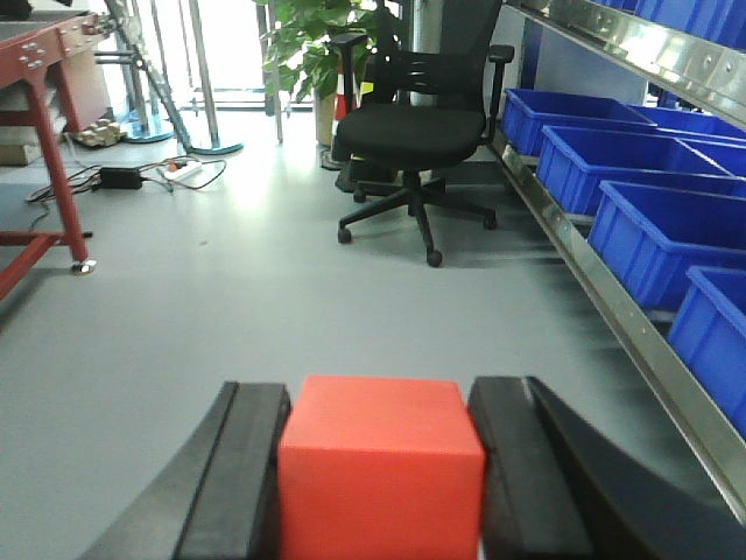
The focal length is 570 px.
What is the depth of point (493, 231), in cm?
226.4
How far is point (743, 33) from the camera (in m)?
1.01
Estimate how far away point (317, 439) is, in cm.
9.1
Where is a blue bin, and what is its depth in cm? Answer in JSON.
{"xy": [651, 232], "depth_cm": 121.8}
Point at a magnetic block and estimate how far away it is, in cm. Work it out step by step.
Position in the image: (381, 466)
Endpoints: (279, 467), (484, 467)
Span in the image = 484 − 279 = 205 px
Real span ≈ 3.2 cm
Depth = focal length × real span / span in the image = 570 × 3.2 / 205 = 8.9 cm
